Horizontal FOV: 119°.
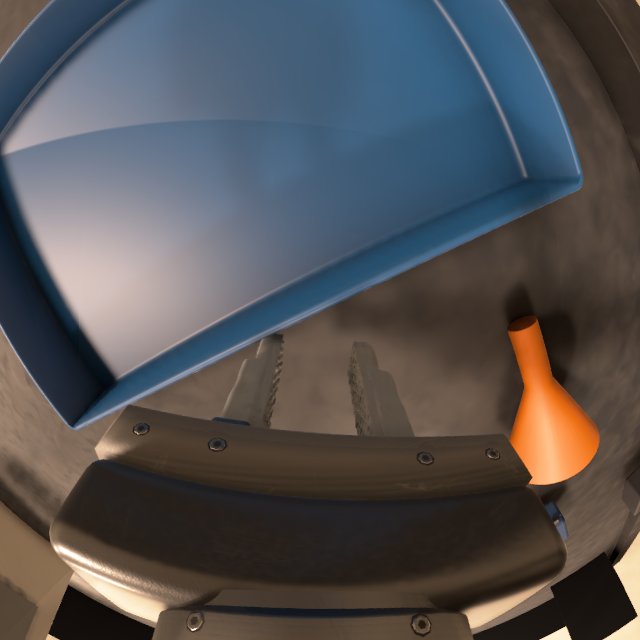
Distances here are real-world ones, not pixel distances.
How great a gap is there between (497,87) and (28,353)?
39.2 centimetres

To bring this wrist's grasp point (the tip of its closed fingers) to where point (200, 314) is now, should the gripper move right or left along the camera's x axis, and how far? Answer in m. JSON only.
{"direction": "left", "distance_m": 0.082}

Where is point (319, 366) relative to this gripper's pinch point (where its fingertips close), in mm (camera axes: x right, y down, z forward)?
(1, 16, 63)

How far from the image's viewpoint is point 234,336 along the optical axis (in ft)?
0.536

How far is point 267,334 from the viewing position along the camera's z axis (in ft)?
0.490

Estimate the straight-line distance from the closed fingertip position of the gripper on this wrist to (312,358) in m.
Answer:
0.061

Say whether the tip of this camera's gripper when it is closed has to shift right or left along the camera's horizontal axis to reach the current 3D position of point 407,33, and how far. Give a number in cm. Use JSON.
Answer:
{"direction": "right", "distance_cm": 5.8}

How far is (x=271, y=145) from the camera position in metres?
0.163

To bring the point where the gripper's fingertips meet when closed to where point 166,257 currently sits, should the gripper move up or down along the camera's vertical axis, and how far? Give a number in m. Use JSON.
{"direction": "up", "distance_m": 0.061}

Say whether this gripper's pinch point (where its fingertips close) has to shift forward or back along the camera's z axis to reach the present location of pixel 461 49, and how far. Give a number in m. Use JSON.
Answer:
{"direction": "back", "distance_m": 0.030}

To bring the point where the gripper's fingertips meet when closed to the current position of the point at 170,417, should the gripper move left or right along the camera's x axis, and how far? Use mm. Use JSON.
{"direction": "left", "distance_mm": 37}

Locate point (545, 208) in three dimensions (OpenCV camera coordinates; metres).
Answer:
(0.171, -0.085, 0.179)

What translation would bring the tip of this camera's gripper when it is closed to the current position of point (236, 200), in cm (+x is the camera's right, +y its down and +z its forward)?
(-5.0, -9.2, 1.2)

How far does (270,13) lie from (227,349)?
8.43 inches

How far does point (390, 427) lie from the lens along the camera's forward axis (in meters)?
0.096

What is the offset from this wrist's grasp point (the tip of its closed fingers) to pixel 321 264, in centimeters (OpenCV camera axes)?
(0.3, -5.3, 2.9)

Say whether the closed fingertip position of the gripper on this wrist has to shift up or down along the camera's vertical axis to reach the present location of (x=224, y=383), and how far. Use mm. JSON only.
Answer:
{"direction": "down", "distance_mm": 32}

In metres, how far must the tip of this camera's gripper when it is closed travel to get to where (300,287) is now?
0.046

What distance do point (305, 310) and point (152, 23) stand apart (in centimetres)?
23.3

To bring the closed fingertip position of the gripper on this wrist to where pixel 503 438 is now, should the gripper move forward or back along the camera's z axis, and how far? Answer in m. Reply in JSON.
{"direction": "back", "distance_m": 0.089}
